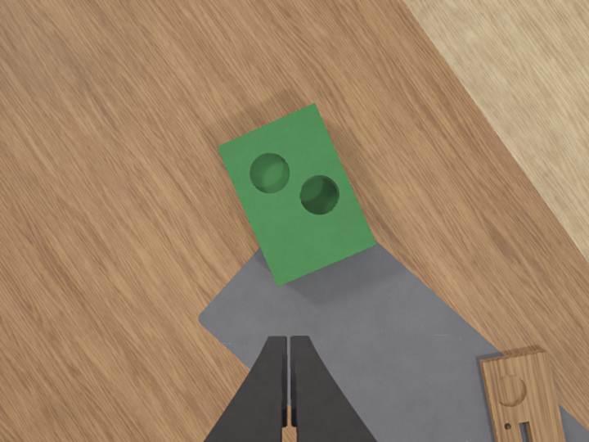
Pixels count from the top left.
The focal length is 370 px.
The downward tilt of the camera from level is 87°.
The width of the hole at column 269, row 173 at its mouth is 42 millimetres.
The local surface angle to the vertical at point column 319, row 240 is 90°.
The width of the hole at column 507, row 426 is 7 millimetres.
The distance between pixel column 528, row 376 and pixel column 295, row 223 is 306 millimetres.
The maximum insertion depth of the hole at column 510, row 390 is 4 millimetres.
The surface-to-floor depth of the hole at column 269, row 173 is 12 millimetres.
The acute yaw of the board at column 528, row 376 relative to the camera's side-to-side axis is 79°.
